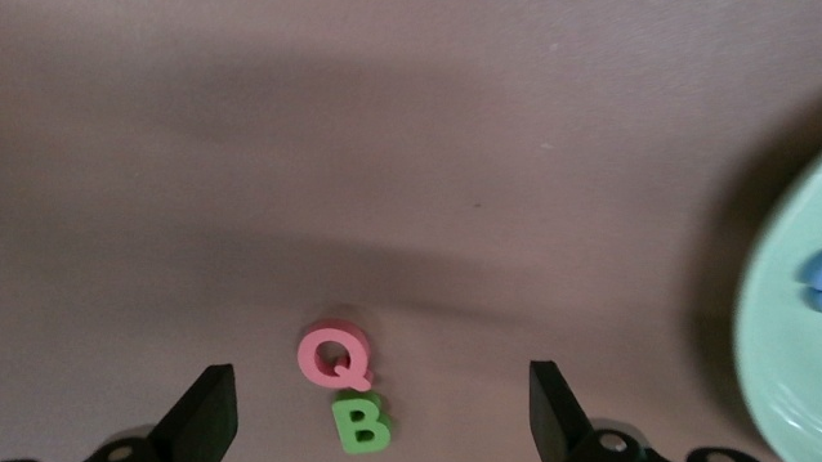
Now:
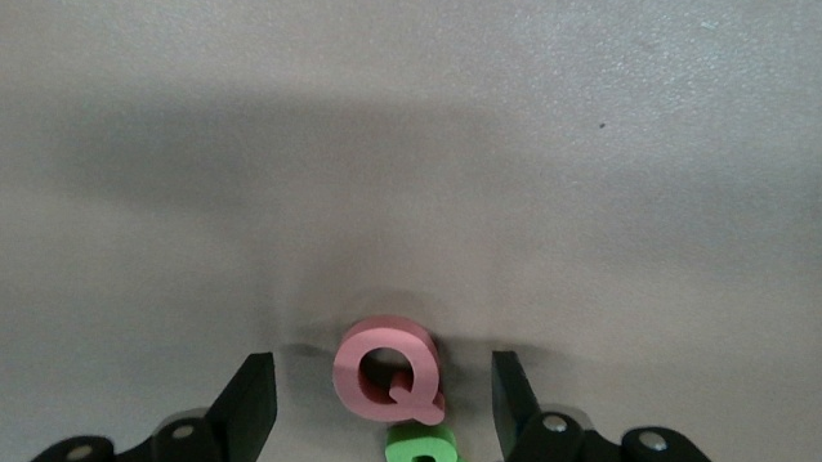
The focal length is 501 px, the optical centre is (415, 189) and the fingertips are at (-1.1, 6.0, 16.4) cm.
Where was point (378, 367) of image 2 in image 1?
[328, 351]
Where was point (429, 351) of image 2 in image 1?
[361, 345]
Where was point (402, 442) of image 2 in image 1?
[343, 401]
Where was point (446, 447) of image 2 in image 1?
[372, 406]
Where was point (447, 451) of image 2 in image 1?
[372, 408]
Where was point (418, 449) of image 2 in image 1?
[353, 406]
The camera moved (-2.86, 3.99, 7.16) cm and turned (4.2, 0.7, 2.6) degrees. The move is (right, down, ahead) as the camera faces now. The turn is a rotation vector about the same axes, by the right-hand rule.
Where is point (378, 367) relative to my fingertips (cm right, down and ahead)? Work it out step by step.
Same point in image 1: (328, 351)
Lens distortion: small
With the camera's turn undone = (328, 351) rotated by (-4.2, -0.7, -2.6) degrees = (328, 397)
Parallax in x = 328 - 378 = -50 px
Pixels from centre = 328 - 415 = -87 px
Depth = (focal length * move right - pixels from centre * move ahead) / parallax = (501 * (-2.86) - (-87) * 7.16) / (-50) = (-1432.86 - (-622.92)) / (-50) = -809.94 / (-50) = 16.2 cm
Right of the camera = (x - centre x) * depth / focal length = (378 - 415) * 16.2 / 501 = -1.2 cm
Down from the camera = (y - centre y) * depth / focal length = (367 - 189) * 16.2 / 501 = 5.8 cm
From the fingertips = (right, down, depth) - fingertips = (-1.2, 5.8, 16.2) - (-1.1, 6.0, 16.4) = (-0.1, -0.2, -0.2) cm
Would the fingertips close on that exact spot? yes
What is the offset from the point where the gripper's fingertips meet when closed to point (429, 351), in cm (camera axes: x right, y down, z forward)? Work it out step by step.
Same point in image 1: (361, 345)
Lens distortion: small
With the camera's turn undone = (361, 345) rotated by (-4.2, -0.7, -2.6) degrees = (361, 389)
Parallax in x = 361 - 429 = -68 px
Pixels from centre = 361 - 415 = -54 px
Depth = (focal length * move right - pixels from centre * move ahead) / parallax = (501 * (-2.86) - (-54) * 7.16) / (-68) = (-1432.86 - (-386.64)) / (-68) = -1046.22 / (-68) = 15.4 cm
Right of the camera = (x - centre x) * depth / focal length = (429 - 415) * 15.4 / 501 = 0.4 cm
Down from the camera = (y - centre y) * depth / focal length = (351 - 189) * 15.4 / 501 = 5.0 cm
From the fingertips = (right, down, depth) - fingertips = (0.4, 5.0, 15.4) - (-1.1, 6.0, 16.4) = (1.5, -1.0, -1.0) cm
Would the fingertips close on that exact spot? maybe
